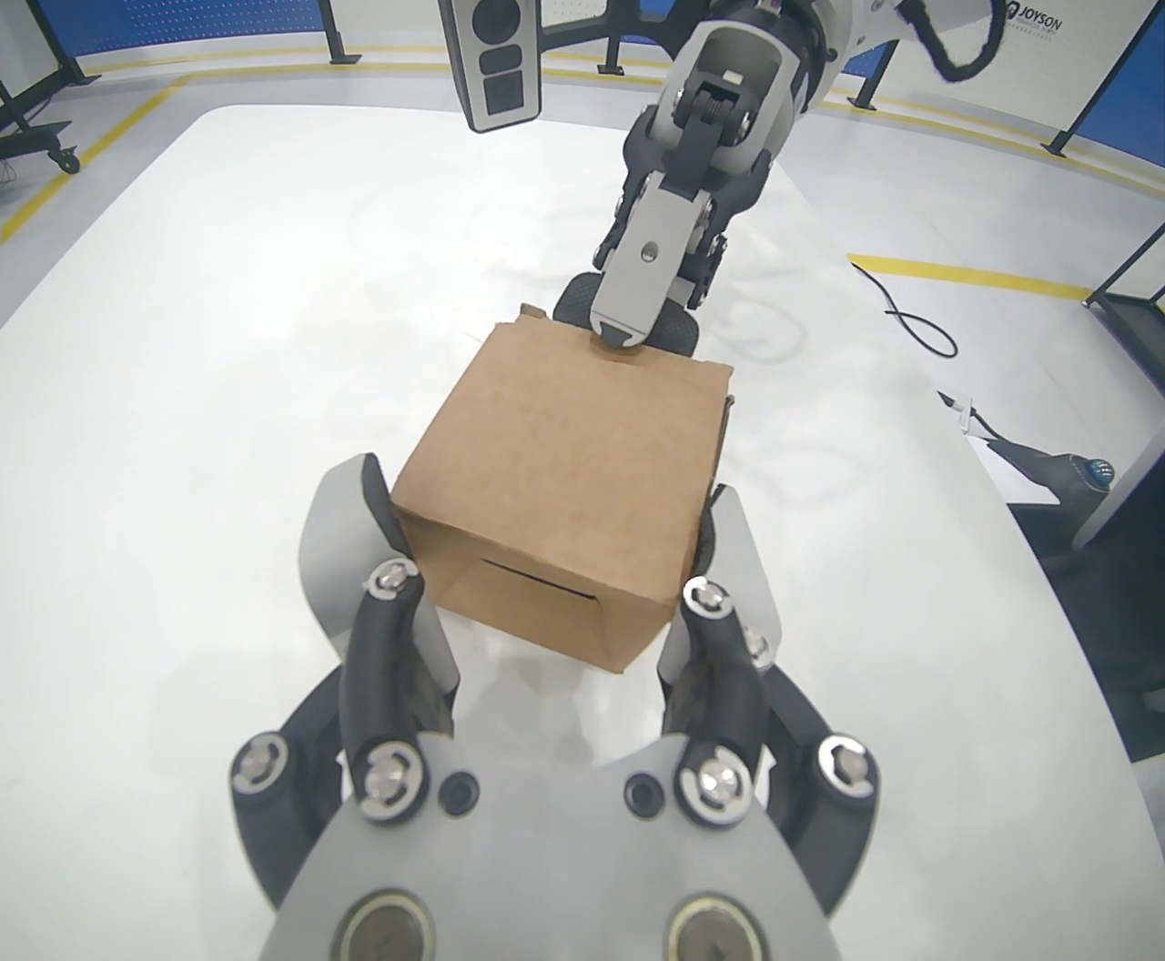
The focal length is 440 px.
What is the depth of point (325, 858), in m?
0.052
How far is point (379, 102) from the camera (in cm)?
186.4
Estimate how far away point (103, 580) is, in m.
0.167
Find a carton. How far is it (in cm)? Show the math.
Location: (572, 446)
Edges: (428, 427), (697, 530)
Apparent size = sqrt((697 - 428)^2 + (530 - 427)^2) = 288 px
Physical size: about 7.9 cm
Depth = focal length * physical size / apparent size = 440 * 7.9 / 288 = 12.1 cm
